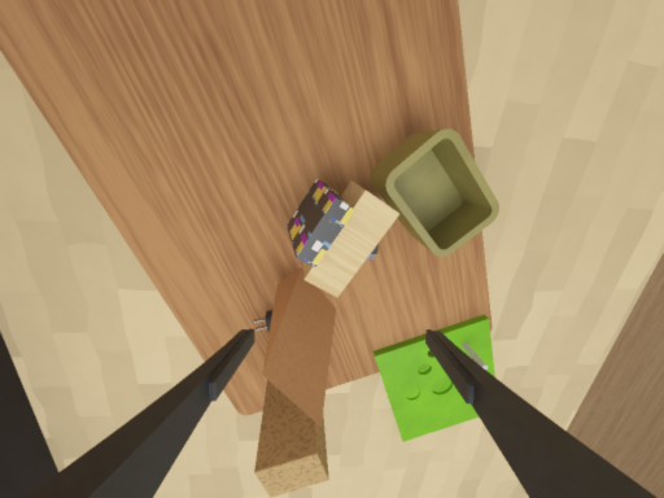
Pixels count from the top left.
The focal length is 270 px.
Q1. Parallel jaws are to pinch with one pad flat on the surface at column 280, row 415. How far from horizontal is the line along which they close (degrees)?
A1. 0

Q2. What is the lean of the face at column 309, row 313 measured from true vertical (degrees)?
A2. 15

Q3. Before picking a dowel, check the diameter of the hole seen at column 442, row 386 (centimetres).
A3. 3.8

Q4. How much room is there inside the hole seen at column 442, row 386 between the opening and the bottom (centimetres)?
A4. 0.5

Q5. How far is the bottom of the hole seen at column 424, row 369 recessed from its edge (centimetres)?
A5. 0.6

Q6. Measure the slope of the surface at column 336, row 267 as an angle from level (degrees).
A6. 0

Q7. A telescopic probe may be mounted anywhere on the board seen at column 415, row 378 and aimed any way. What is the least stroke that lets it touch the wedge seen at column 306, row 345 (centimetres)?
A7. 10.3

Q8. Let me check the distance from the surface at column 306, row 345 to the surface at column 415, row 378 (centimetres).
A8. 25.1

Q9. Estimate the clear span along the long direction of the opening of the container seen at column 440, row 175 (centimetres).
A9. 10.4

